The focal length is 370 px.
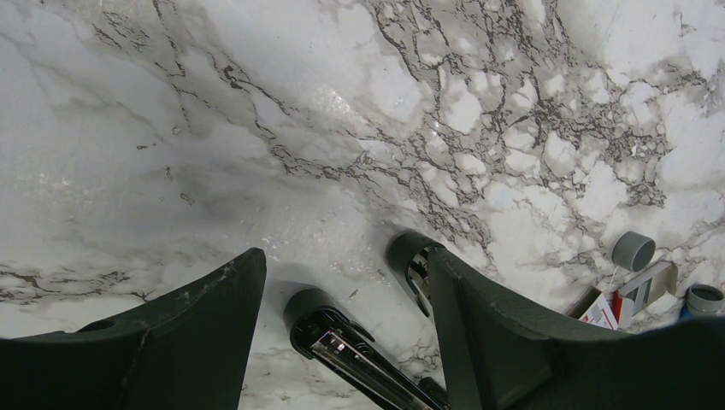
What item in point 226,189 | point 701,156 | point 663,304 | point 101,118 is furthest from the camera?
point 663,304

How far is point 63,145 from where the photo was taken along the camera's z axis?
0.130 meters

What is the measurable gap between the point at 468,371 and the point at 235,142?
0.123 m

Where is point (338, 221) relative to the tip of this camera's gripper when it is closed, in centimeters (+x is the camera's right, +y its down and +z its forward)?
(-0.6, -1.3, 4.1)

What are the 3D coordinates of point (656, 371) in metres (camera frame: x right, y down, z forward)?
(0.032, 0.018, 0.040)

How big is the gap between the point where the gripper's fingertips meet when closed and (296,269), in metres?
0.050

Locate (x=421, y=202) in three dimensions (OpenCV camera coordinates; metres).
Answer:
(0.031, -0.004, 0.209)

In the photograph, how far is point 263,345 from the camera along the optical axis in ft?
0.645

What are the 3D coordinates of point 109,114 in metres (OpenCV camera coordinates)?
(-0.093, -0.035, 0.133)

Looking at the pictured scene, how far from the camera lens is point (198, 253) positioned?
165 mm

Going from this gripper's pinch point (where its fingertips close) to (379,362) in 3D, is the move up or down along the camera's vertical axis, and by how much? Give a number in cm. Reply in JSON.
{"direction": "down", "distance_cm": 6.2}

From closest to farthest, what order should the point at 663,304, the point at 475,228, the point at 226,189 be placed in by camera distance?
the point at 226,189, the point at 475,228, the point at 663,304

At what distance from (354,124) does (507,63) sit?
9.5cm

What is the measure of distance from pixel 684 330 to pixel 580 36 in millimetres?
234

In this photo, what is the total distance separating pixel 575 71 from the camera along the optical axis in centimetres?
22.5

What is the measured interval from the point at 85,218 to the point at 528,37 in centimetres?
22.8

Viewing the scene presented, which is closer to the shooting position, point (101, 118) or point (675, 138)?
point (101, 118)

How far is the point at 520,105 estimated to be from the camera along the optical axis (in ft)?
0.705

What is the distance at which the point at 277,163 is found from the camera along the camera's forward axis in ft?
0.544

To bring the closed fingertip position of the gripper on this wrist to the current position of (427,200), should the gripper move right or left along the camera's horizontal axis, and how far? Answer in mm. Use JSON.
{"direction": "right", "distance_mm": 42}

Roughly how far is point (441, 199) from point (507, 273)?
9.3 cm

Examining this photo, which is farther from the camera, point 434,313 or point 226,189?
point 226,189

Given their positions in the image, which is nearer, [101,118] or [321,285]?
[101,118]

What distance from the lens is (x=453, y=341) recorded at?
110 millimetres

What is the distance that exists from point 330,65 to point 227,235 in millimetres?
88

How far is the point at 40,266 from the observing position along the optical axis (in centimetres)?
14.0

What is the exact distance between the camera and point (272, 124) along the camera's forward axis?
159 millimetres
